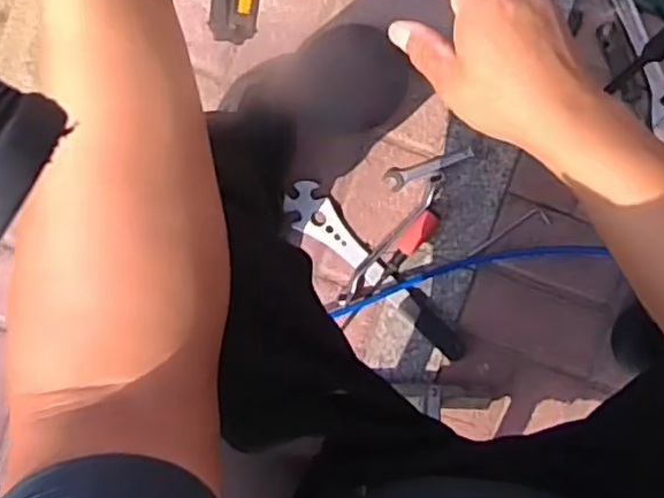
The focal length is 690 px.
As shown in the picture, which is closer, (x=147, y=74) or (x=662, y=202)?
(x=147, y=74)

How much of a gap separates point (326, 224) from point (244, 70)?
0.227m

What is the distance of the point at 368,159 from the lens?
904 mm

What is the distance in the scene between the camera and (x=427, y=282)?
911 mm

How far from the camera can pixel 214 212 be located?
368 mm

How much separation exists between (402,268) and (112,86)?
0.621 meters

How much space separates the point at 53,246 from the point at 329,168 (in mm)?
595

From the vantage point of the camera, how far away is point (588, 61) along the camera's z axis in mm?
888

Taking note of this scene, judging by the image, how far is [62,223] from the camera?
327mm

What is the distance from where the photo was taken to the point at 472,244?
91.2 centimetres

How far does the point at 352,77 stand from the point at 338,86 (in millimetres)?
21

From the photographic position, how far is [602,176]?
15.02 inches

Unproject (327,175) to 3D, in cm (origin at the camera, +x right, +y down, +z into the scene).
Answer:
(-0.4, -9.8, 90.2)

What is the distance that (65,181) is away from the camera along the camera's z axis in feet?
1.063

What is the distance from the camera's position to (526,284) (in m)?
0.926

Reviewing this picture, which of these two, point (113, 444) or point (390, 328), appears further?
point (390, 328)

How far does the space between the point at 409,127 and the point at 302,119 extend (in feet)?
0.463

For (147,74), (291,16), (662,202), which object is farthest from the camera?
(291,16)

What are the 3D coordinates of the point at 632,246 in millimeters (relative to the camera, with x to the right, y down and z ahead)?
(175, -2, 390)

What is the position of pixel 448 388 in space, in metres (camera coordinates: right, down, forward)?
(0.153, 0.179, 0.895)

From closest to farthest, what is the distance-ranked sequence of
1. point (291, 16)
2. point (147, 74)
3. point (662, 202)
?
point (147, 74), point (662, 202), point (291, 16)

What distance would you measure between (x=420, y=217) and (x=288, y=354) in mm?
466

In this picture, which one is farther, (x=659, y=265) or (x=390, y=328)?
(x=390, y=328)
